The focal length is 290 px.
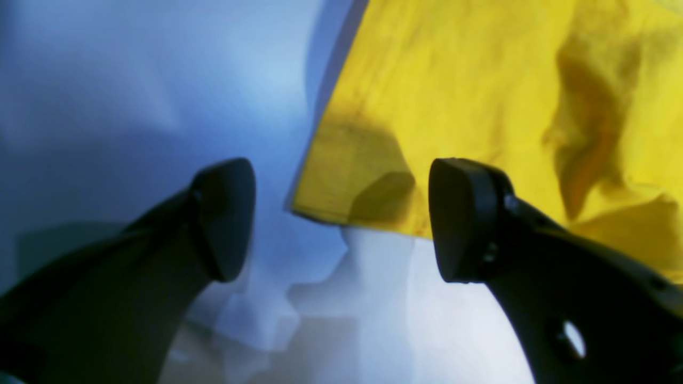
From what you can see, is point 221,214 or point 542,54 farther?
point 542,54

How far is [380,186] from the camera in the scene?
0.410 feet

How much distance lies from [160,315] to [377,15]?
0.441ft

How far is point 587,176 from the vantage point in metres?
0.134

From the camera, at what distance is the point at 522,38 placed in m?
0.135

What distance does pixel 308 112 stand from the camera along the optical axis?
123 millimetres

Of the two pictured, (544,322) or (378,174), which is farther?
(378,174)

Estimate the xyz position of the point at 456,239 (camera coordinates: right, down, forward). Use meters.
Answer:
(0.030, 0.012, 0.080)

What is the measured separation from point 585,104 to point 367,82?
0.347 ft

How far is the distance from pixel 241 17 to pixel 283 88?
1.37 inches

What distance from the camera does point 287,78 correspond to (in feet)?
0.401

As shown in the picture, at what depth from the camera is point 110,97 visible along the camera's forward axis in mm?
112

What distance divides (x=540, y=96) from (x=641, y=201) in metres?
0.067

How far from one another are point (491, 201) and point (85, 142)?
0.467 ft

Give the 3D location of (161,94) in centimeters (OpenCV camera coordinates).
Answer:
(-7.4, -4.0, 11.4)

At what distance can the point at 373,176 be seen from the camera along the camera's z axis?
125 millimetres

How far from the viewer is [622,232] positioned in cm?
13.2

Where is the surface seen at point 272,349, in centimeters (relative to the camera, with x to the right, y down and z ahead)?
(-3.0, 6.3, 11.7)

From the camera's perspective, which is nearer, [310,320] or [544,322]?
[544,322]

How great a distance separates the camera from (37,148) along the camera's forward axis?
10.7 cm

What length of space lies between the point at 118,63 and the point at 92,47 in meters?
0.012
